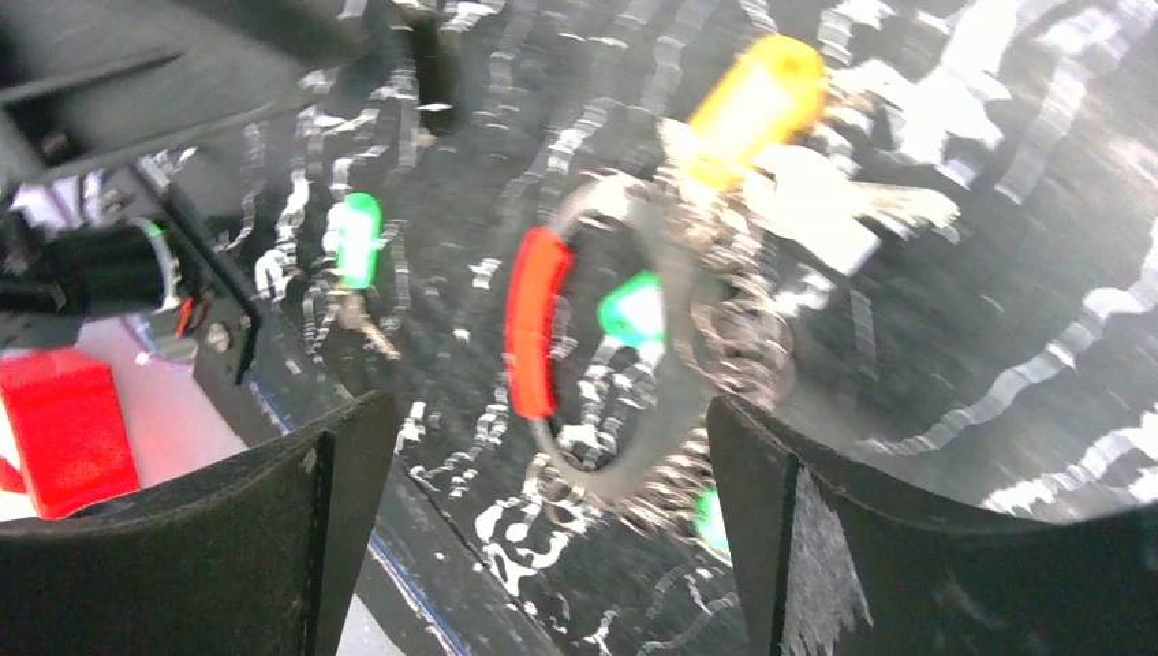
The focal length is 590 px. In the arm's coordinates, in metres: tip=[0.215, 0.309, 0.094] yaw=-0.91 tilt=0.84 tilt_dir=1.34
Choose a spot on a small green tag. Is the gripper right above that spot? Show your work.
Small green tag: at (632, 304)
Spot straight below the gripper: (682, 336)
Offset right in the image ≈ -0.020 m
Offset up in the image ≈ 0.010 m
Image right, in the arm's axes = (cos(yaw), sin(yaw)) = (cos(-0.91), sin(-0.91)) = (0.614, -0.790)
Image up, in the arm's axes = (-sin(yaw), cos(yaw)) = (0.790, 0.614)
Move = offset right × image right + offset up × image up = -0.020 × (0.614, -0.790) + 0.010 × (0.790, 0.614) = (-0.004, 0.022) m
Target = tip + move = (0.215, 0.309) + (-0.004, 0.022) = (0.211, 0.331) m
Distance to move = √((-0.004)² + 0.022²) = 0.022 m
Lined up (within 0.02 m)? 0.022 ≥ 0.02, so no
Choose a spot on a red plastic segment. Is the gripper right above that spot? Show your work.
Red plastic segment: at (544, 253)
Spot straight below the gripper: (682, 336)
Offset right in the image ≈ -0.057 m
Offset up in the image ≈ 0.026 m
Image right, in the arm's axes = (cos(yaw), sin(yaw)) = (cos(-0.91), sin(-0.91)) = (0.614, -0.790)
Image up, in the arm's axes = (-sin(yaw), cos(yaw)) = (0.790, 0.614)
Move = offset right × image right + offset up × image up = -0.057 × (0.614, -0.790) + 0.026 × (0.790, 0.614) = (-0.014, 0.061) m
Target = tip + move = (0.215, 0.309) + (-0.014, 0.061) = (0.201, 0.370) m
Distance to move = √((-0.014)² + 0.061²) = 0.063 m
Lined up (within 0.02 m)? 0.063 ≥ 0.02, so no
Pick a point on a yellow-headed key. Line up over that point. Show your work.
Yellow-headed key: at (761, 105)
Spot straight below the gripper: (682, 336)
Offset right in the image ≈ 0.025 m
Offset up in the image ≈ 0.077 m
Image right, in the arm's axes = (cos(yaw), sin(yaw)) = (cos(-0.91), sin(-0.91)) = (0.614, -0.790)
Image up, in the arm's axes = (-sin(yaw), cos(yaw)) = (0.790, 0.614)
Move = offset right × image right + offset up × image up = 0.025 × (0.614, -0.790) + 0.077 × (0.790, 0.614) = (0.076, 0.028) m
Target = tip + move = (0.215, 0.309) + (0.076, 0.028) = (0.291, 0.337) m
Distance to move = √(0.076² + 0.028²) = 0.081 m
Lined up already (within 0.02 m)? 0.081 ≥ 0.02, so no
